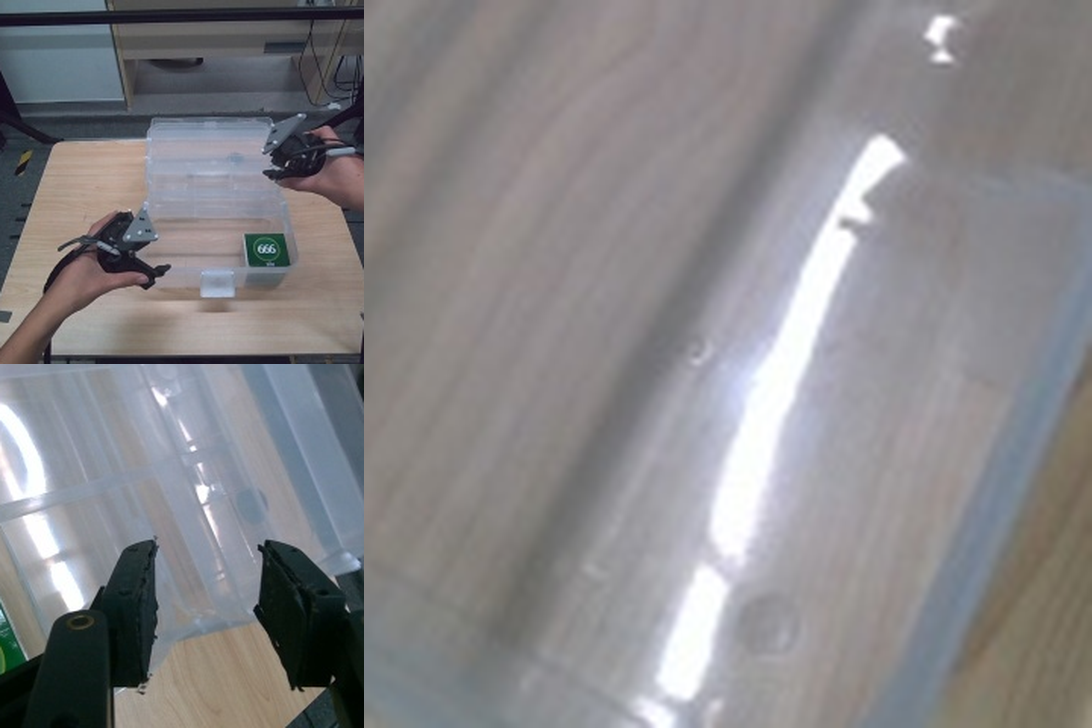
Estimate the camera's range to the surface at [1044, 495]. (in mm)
242 millimetres
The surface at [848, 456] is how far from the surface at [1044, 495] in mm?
39 millimetres
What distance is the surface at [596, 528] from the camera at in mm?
255 millimetres
